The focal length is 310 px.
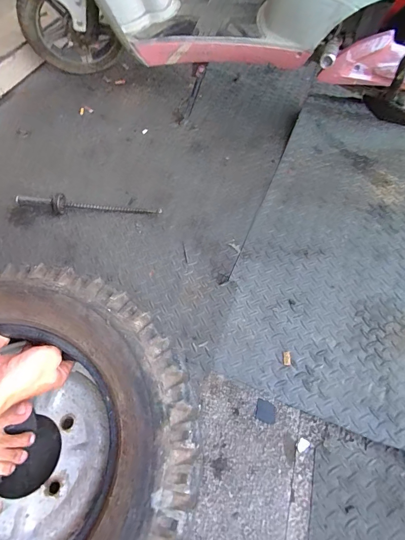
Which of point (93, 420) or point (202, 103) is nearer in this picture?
point (93, 420)

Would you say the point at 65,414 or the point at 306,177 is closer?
the point at 65,414

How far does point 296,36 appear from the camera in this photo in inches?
28.59

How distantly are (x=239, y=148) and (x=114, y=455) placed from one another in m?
0.867

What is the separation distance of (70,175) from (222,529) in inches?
35.39

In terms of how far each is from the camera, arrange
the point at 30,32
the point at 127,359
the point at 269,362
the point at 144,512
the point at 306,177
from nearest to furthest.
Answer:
the point at 144,512 → the point at 127,359 → the point at 269,362 → the point at 306,177 → the point at 30,32

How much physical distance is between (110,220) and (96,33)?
0.681m

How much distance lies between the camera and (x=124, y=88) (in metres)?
1.105

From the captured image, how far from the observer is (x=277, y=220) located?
80.4 centimetres

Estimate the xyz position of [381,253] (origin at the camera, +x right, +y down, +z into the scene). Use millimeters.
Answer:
(426, -40, 725)

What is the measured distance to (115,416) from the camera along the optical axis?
415 mm

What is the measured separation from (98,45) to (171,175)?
613 mm

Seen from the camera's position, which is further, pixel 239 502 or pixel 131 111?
pixel 131 111

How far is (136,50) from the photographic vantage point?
2.963 ft

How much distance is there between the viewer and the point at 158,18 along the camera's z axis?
0.882 meters

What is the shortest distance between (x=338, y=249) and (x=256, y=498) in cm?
54.2

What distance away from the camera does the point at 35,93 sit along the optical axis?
1.052 m

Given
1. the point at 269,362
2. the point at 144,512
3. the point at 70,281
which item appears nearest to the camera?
the point at 144,512

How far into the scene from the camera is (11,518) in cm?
42.4

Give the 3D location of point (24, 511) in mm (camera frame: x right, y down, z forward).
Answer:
(-246, 335, 423)

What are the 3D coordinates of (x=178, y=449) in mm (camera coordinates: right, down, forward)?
(-30, 226, 386)

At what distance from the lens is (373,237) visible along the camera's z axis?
748 millimetres

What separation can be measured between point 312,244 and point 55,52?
3.512ft
